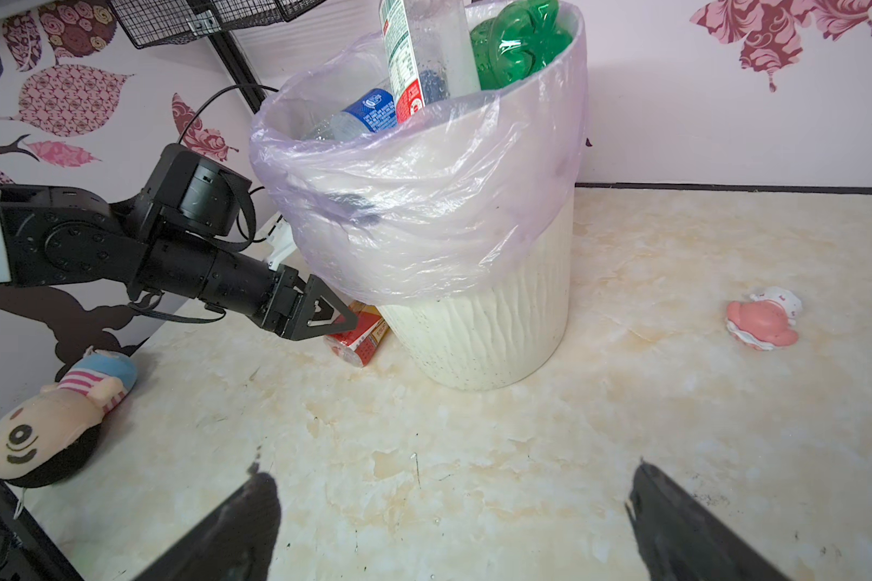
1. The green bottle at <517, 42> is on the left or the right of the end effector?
Right
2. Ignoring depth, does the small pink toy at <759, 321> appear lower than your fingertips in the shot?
No
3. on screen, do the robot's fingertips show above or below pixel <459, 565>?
Above
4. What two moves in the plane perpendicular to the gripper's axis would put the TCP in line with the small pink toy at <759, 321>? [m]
Right by 0.303 m, then down by 0.107 m
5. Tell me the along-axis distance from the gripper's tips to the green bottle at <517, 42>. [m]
Around 0.254 m
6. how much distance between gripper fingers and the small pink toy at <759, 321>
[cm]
Around 40.8 cm
